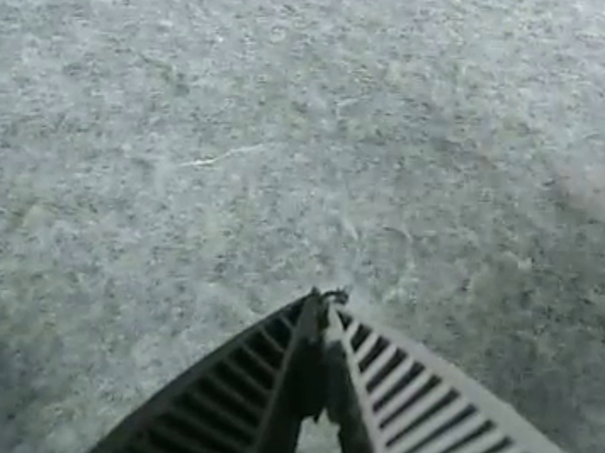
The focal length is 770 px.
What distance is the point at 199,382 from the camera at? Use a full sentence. Seen from the camera, the point at 199,382 lies at a depth of 10.8cm.
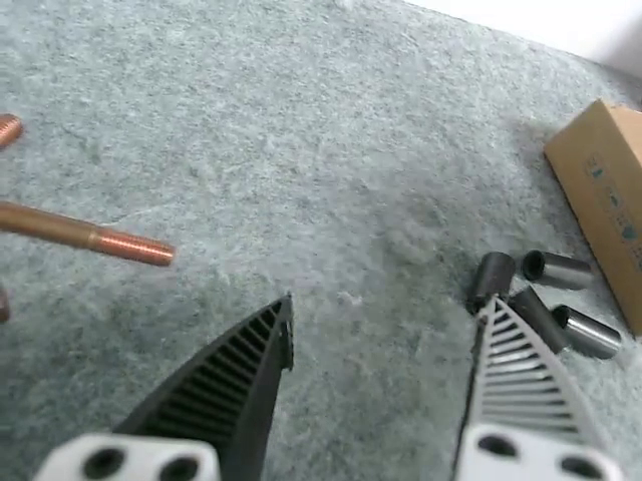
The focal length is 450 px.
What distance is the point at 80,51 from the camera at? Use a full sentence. Seen from the camera, the point at 80,51 lies at a depth of 22.4cm.
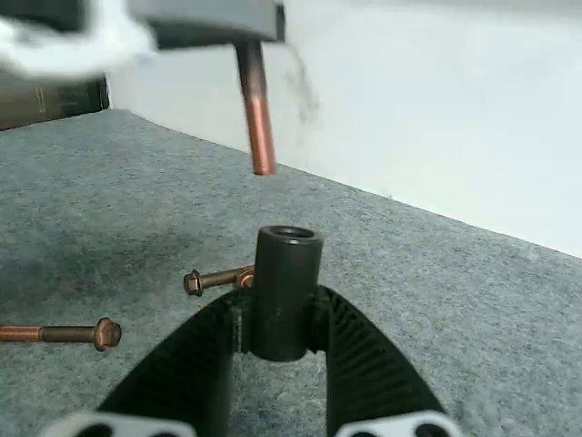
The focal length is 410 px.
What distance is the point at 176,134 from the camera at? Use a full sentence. Seen from the camera, the point at 176,134 lies at a depth of 63.1cm.
